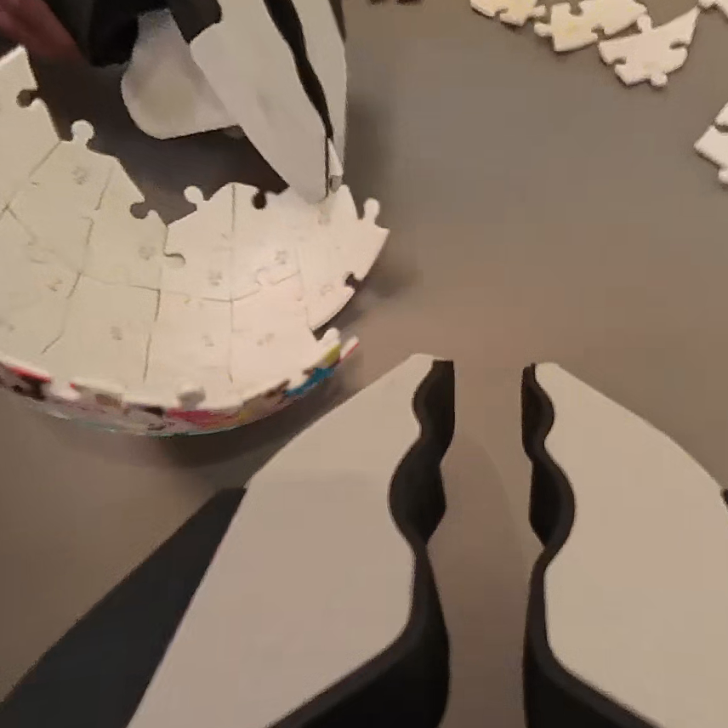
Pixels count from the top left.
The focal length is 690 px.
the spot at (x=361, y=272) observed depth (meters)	0.229
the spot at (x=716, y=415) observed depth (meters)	0.188
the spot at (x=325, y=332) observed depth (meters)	0.236
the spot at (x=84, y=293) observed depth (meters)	0.220
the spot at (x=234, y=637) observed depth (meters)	0.074
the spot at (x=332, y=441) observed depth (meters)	0.104
